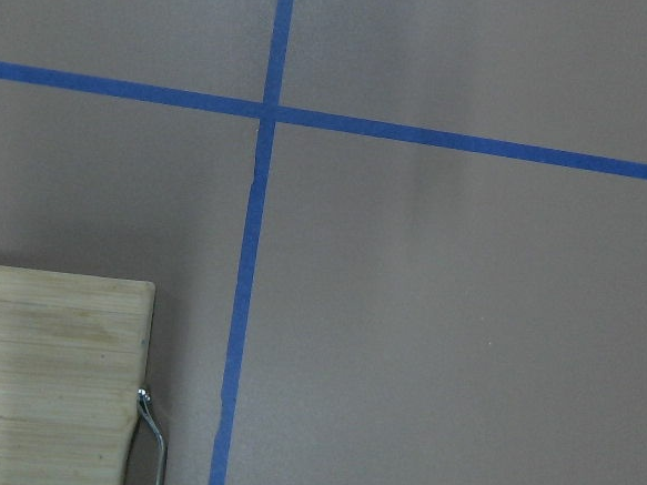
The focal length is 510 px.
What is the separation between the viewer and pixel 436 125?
34.0 cm

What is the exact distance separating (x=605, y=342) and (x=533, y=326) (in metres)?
0.05

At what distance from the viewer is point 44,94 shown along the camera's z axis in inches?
12.24

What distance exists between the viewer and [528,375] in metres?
0.35

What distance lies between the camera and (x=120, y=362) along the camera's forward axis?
300 millimetres

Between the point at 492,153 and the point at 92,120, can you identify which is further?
the point at 492,153

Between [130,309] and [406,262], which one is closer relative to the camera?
[130,309]

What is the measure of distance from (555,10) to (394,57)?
0.12m

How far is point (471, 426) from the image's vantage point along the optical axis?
0.34 m

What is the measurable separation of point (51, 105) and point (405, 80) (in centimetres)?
22.4

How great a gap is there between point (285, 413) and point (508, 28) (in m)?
0.29

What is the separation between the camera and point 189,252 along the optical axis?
0.32m

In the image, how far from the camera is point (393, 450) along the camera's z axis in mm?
338

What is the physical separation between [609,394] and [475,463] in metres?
0.10

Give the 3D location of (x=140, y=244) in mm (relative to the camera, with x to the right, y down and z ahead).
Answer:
(-114, 1, 318)

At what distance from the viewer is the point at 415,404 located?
34.0 cm

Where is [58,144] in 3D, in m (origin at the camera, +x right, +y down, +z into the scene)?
(-0.163, -0.060, 0.312)

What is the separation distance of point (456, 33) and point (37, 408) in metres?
0.35

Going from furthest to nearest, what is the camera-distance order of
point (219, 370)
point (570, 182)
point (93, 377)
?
1. point (570, 182)
2. point (219, 370)
3. point (93, 377)

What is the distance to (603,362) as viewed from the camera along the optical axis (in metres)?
0.35

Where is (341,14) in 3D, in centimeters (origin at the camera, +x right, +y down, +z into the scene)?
(1.2, -14.8, 33.2)

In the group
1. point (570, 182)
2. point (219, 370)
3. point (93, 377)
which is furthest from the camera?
point (570, 182)

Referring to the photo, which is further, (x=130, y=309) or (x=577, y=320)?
(x=577, y=320)
